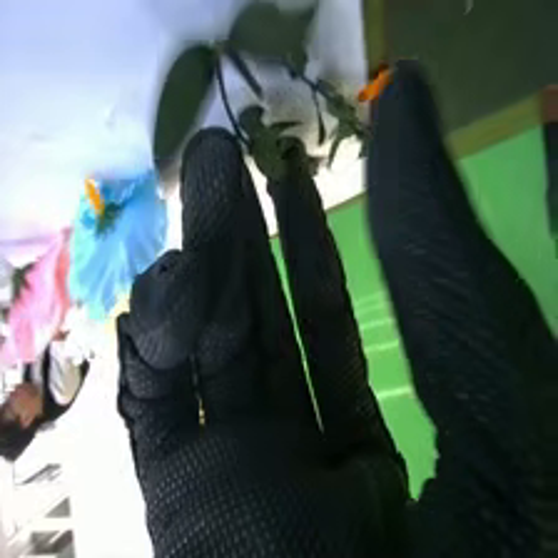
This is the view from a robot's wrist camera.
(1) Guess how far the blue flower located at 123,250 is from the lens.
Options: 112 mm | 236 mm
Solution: 112 mm
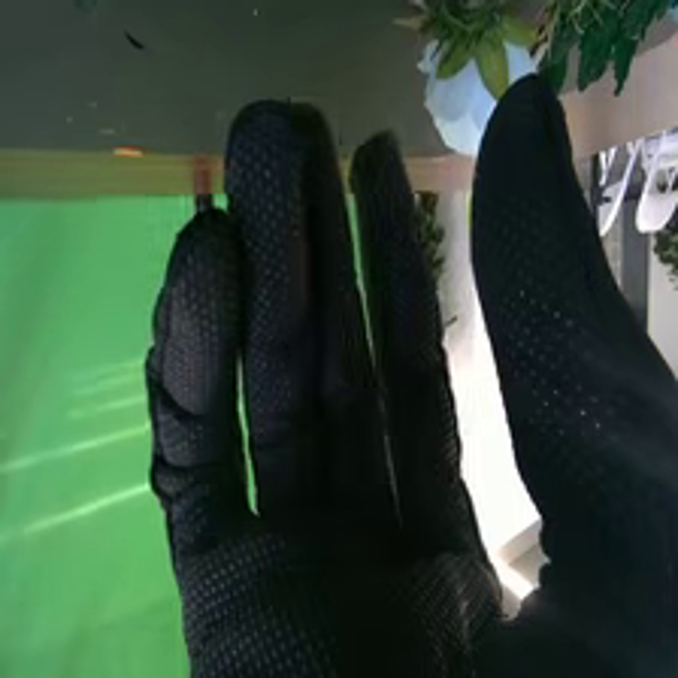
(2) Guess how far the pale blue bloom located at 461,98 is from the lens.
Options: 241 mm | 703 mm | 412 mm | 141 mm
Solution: 141 mm
